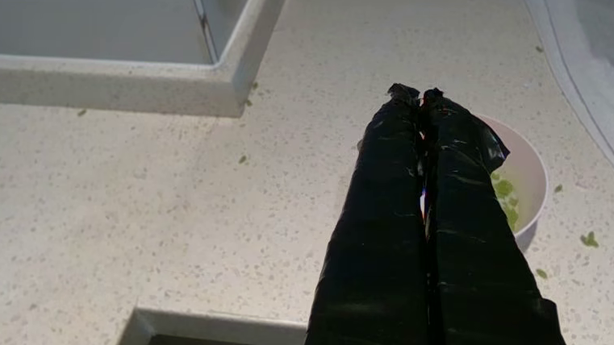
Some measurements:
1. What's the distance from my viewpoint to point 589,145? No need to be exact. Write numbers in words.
Thirty-six centimetres.
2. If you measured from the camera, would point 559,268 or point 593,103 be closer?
Point 559,268.
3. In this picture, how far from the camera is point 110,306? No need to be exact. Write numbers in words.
Thirty-five centimetres.
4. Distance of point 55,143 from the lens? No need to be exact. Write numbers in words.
Forty-three centimetres.
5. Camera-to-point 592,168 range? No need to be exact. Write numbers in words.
Thirty-five centimetres.
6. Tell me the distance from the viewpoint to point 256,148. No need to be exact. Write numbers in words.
Forty centimetres.
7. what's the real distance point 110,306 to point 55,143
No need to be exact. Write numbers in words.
Fifteen centimetres.
